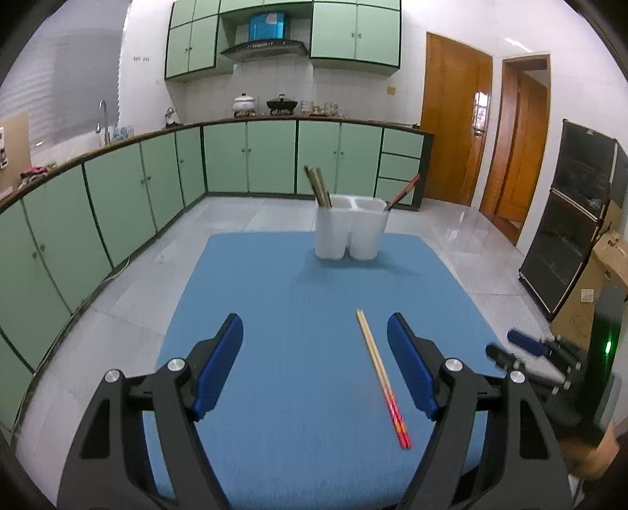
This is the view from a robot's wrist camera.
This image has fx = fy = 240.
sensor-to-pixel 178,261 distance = 4.3ft
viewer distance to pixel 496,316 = 3.4ft
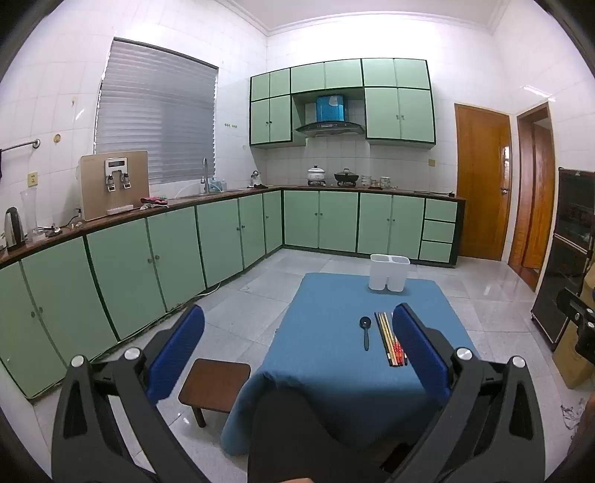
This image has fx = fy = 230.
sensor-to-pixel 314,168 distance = 9.1ft
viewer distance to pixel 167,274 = 4.5ft
